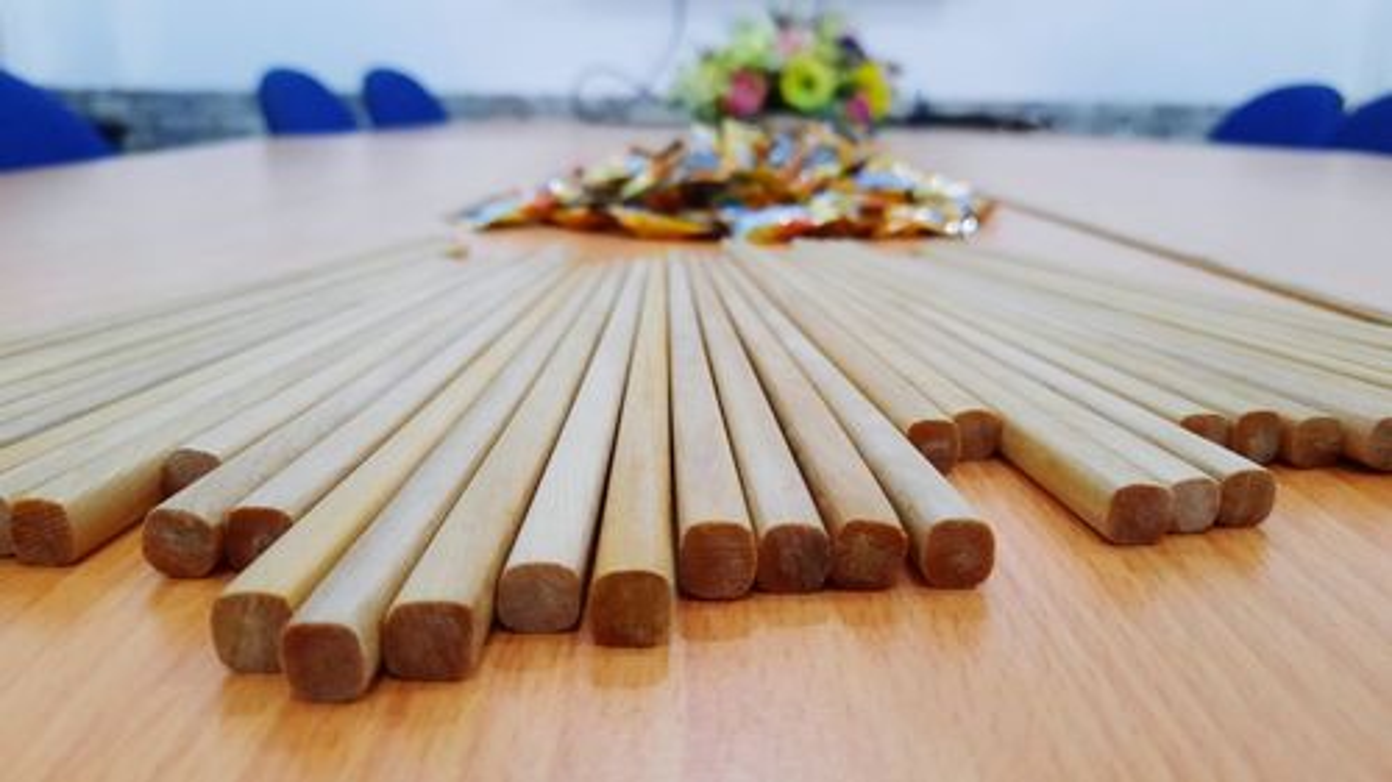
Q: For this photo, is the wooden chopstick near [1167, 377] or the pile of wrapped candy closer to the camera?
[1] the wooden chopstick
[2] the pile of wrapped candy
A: [1]
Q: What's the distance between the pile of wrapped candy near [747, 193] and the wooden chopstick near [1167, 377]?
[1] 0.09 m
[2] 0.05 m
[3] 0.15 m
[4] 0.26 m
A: [4]
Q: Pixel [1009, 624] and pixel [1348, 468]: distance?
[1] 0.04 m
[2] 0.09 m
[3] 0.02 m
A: [2]
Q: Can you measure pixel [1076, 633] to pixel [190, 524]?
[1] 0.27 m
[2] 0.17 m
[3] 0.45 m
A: [2]
